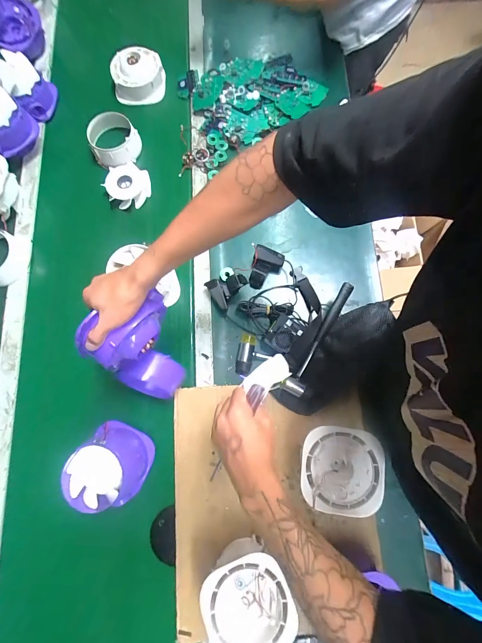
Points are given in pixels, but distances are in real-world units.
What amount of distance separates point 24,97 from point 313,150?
88.8 cm

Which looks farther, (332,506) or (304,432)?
(304,432)

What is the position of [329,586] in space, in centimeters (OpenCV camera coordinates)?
(8.1, 24.2, 25.8)

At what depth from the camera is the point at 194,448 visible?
0.593 metres

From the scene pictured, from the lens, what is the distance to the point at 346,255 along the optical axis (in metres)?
0.673

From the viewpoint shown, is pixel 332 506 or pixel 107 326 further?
pixel 332 506

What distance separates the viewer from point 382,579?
1.475 ft

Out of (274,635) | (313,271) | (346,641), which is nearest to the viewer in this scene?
(346,641)

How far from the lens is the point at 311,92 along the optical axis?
2.460ft

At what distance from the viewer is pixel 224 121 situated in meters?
0.727

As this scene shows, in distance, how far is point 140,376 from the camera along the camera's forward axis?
0.490 m

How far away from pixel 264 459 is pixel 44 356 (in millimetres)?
866

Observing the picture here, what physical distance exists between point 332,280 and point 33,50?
1.014 m

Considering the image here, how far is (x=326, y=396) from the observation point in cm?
57.9

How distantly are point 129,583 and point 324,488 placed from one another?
29.89 inches

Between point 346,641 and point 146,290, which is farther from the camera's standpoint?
point 146,290

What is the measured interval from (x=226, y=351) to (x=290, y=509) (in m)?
0.377

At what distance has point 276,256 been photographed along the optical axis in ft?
2.100

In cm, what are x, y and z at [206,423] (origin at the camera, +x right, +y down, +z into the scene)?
(-7.4, 21.9, 60.4)

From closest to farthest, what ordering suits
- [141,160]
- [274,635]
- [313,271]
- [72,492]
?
[274,635]
[72,492]
[313,271]
[141,160]

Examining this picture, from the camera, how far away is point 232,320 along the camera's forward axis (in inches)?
25.55

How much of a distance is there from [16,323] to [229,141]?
684mm

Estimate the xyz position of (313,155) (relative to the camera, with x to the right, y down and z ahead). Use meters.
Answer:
(0.067, -0.152, 0.259)
